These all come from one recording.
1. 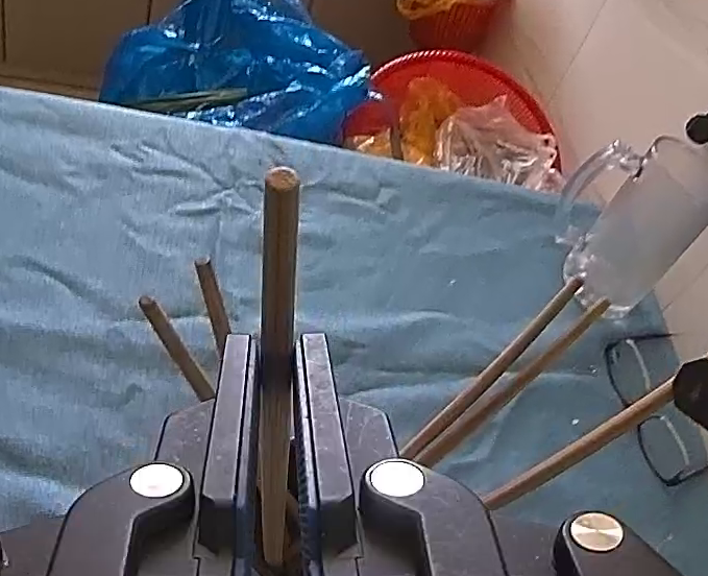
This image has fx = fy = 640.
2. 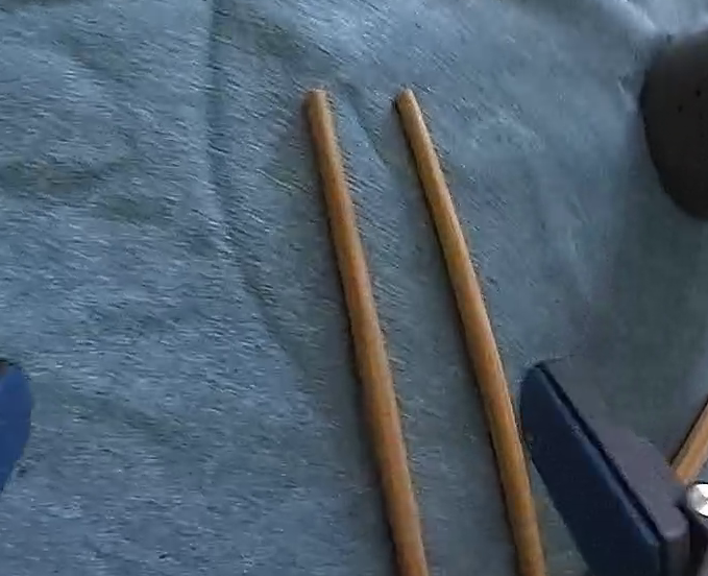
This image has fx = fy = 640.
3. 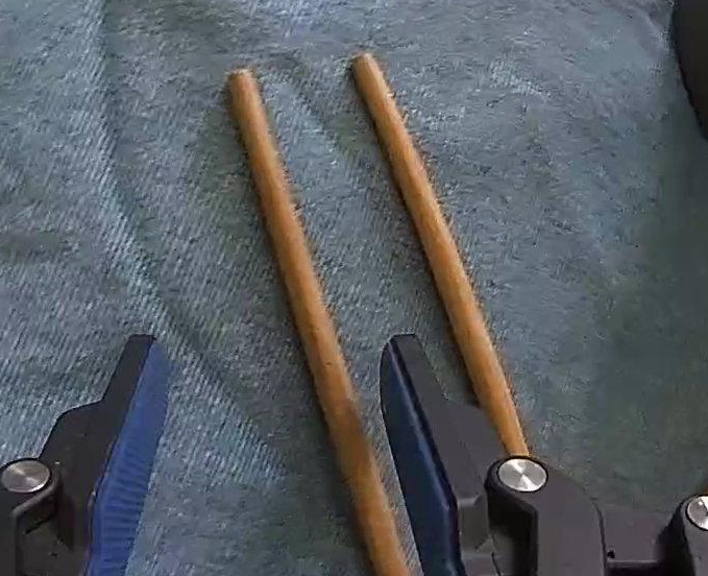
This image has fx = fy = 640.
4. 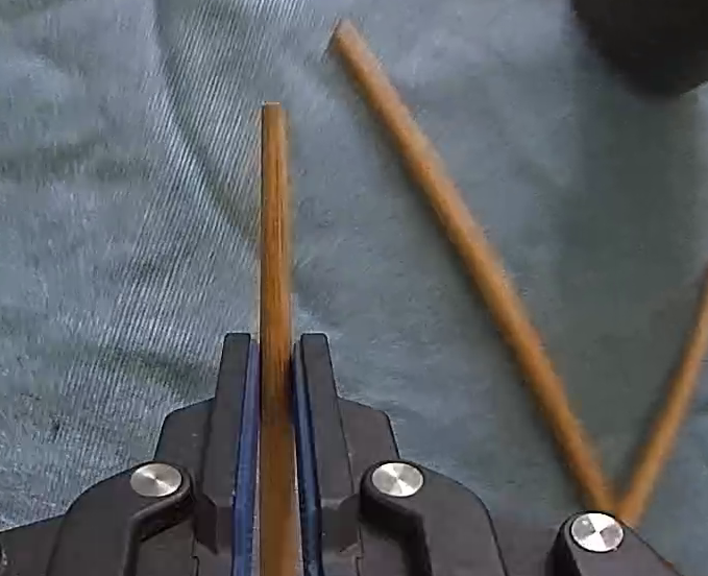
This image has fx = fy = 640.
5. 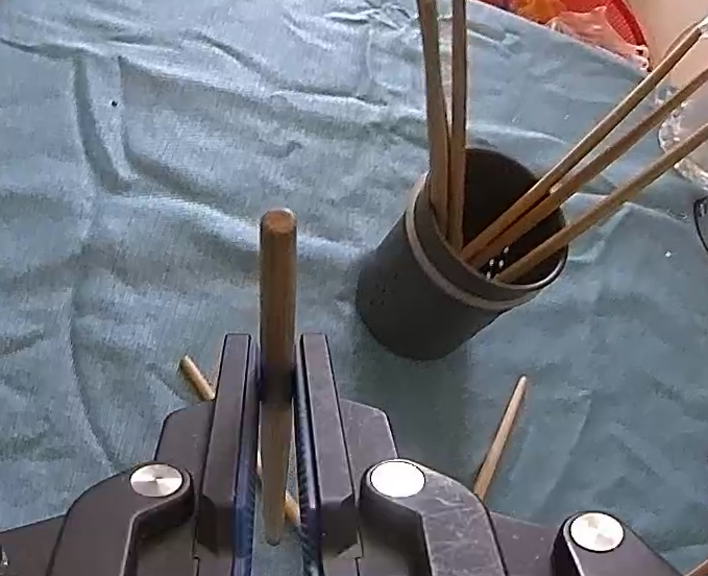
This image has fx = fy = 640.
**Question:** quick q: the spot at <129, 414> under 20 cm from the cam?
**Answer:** No

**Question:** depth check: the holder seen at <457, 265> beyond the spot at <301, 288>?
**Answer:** No

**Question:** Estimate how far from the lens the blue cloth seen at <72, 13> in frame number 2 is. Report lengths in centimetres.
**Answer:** 14.0 cm

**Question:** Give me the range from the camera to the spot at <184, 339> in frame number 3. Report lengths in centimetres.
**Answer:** 12.8 cm

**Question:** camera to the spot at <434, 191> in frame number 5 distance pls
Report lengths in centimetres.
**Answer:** 29.3 cm

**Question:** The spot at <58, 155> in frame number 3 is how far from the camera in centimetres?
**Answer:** 11.6 cm

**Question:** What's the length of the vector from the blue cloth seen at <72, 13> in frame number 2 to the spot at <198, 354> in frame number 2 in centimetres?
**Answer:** 9.3 cm

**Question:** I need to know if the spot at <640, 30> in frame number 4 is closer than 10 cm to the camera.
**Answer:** No

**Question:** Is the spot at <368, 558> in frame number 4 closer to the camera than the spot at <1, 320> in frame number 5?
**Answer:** Yes

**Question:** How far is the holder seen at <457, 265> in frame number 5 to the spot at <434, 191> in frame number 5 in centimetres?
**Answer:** 3.6 cm

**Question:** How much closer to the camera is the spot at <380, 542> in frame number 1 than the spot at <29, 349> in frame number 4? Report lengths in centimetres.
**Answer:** 7.2 cm

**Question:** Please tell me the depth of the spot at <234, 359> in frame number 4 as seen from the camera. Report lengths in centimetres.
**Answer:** 11.2 cm

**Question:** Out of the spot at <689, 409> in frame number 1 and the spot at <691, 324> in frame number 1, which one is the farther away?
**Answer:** The spot at <691, 324> in frame number 1

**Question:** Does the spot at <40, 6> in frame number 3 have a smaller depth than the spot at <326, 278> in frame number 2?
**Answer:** Yes

